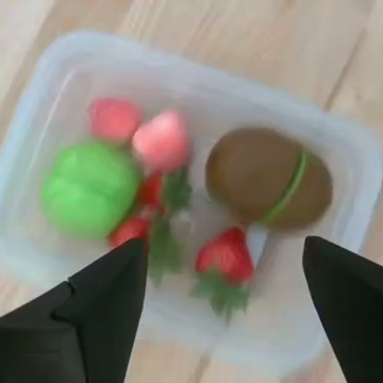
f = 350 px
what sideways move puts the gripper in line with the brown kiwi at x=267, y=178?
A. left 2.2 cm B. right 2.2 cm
B.
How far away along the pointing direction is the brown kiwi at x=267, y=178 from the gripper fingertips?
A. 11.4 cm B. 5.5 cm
B.
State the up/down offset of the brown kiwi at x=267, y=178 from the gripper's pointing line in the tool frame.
Up 0.9 cm
